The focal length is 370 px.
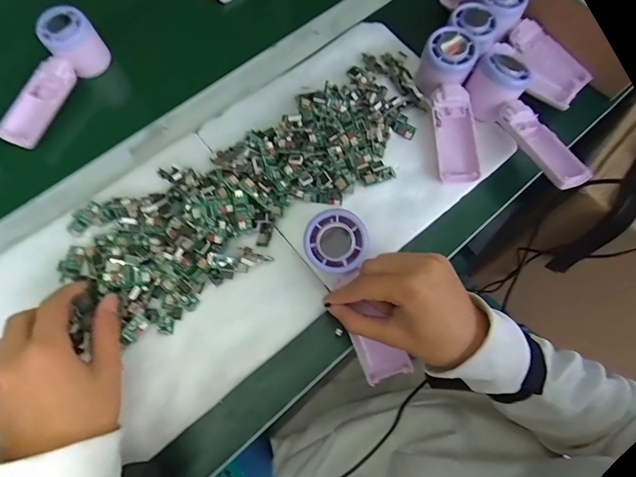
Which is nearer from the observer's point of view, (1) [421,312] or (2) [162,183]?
(1) [421,312]

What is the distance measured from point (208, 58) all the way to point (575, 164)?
0.511 meters

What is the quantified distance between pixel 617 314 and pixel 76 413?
1.959ft

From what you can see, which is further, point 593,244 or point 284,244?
point 593,244

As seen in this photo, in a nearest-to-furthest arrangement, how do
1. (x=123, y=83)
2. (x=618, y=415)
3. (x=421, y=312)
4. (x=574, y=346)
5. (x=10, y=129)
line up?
(x=421, y=312) → (x=618, y=415) → (x=10, y=129) → (x=123, y=83) → (x=574, y=346)

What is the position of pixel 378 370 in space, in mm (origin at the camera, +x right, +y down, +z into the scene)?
(56, 124, 344)

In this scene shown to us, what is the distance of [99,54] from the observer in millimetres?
443

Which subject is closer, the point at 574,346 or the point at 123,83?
the point at 123,83

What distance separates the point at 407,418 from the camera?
39.1 cm

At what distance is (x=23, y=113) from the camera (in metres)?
0.416

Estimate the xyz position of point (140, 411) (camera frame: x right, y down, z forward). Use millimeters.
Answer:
(-152, 149, 316)

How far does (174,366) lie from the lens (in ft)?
1.105

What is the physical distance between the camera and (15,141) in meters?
0.410

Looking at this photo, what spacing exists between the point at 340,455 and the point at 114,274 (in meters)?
0.290

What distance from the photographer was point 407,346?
29.8 centimetres

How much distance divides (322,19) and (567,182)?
1.185 ft

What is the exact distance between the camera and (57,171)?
0.455 meters

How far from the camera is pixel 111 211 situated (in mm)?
367

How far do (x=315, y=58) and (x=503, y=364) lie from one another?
1.277 feet

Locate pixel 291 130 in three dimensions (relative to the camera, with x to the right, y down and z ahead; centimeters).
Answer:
(-2.7, -11.0, 37.5)

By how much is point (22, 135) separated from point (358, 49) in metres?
0.397

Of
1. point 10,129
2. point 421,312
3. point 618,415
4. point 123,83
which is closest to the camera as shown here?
point 421,312

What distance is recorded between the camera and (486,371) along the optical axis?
290 millimetres
